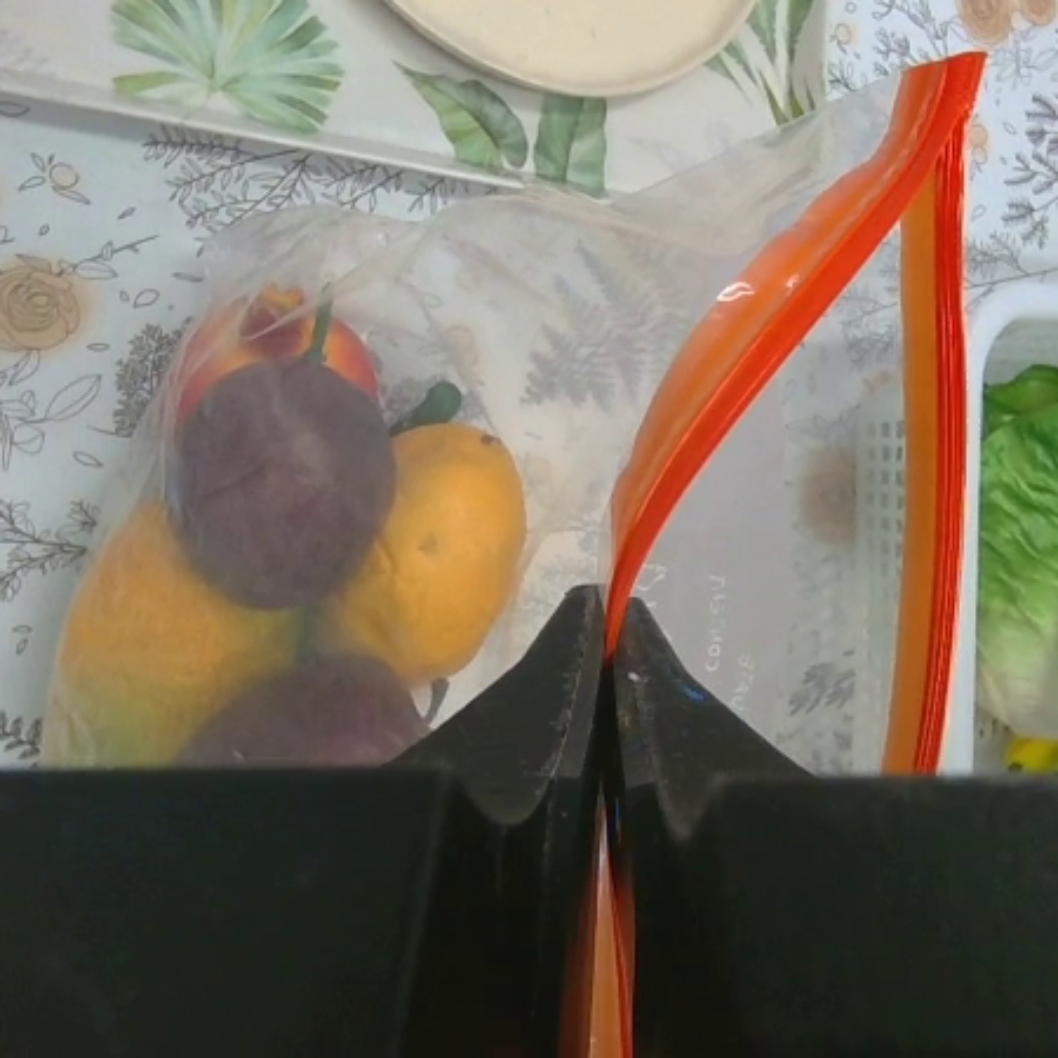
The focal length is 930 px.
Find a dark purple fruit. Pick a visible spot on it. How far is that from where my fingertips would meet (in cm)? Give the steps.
Where the fingertips would meet: at (607, 614), depth ≈ 14.9 cm
Dark purple fruit: at (283, 492), depth ≈ 25.9 cm
Ahead = object depth - fingertip depth = 25.9 - 14.9 = 11.0 cm
Right of the fingertips ≈ -9.2 cm
Down from the fingertips ≈ -2.1 cm
Distance = sqrt(ahead^2 + right^2 + down^2) = sqrt(11.0^2 + (-9.2)^2 + (-2.1)^2) = 14.5 cm
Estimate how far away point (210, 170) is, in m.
0.31
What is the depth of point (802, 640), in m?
0.43
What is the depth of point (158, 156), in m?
0.30
